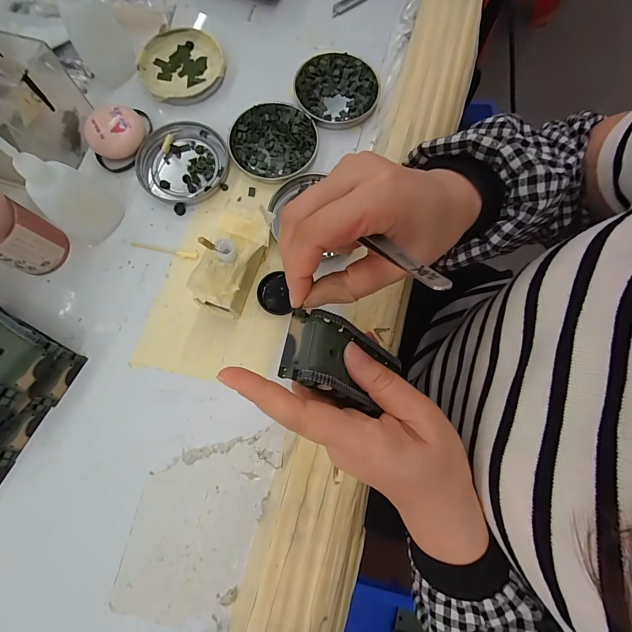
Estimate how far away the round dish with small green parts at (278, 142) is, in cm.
30.2
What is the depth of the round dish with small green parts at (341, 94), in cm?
31.5
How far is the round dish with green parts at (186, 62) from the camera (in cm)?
32.2
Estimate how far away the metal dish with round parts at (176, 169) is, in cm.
29.8
